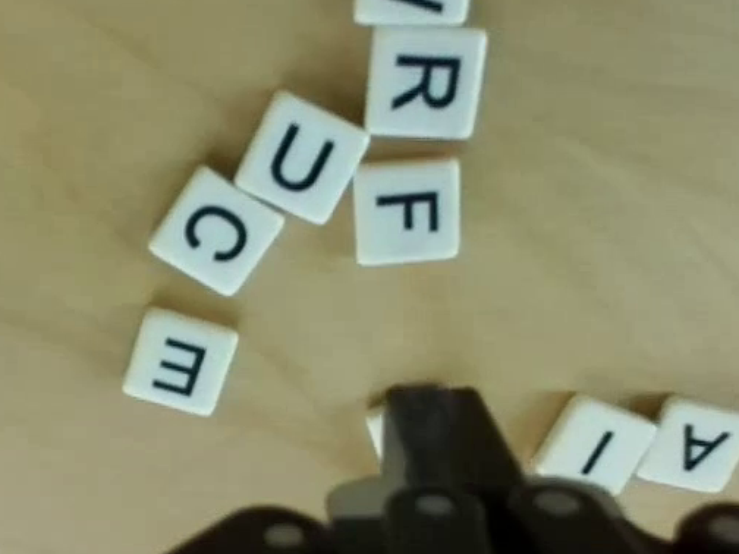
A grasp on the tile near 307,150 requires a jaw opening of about 1.9cm.
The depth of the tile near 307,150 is 18.8cm.
